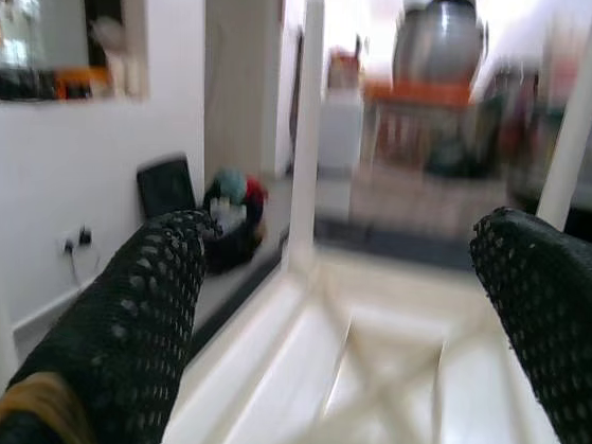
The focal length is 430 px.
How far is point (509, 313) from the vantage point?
0.271ft

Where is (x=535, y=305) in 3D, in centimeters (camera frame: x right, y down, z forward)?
(4.2, 1.5, 7.5)

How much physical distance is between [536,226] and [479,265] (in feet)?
0.058

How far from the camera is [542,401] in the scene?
7.6cm

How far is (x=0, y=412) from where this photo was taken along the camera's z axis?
72 mm

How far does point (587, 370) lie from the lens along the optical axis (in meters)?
0.063

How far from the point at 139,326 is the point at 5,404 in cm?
2.9

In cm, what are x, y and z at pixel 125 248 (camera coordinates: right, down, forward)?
(-3.3, 0.5, 8.4)

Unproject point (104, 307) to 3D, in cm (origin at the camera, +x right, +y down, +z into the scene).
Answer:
(-2.9, 1.3, 6.6)

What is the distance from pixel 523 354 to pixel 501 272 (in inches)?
0.62

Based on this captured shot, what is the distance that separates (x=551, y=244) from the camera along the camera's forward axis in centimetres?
7.4

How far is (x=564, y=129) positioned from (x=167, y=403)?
1.758ft

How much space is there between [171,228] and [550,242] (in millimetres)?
72

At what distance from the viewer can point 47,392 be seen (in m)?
0.068

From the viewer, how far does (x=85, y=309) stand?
0.067 meters

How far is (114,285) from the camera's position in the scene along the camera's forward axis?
6.8 cm

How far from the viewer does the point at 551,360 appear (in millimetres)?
71

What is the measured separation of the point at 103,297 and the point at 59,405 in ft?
0.057
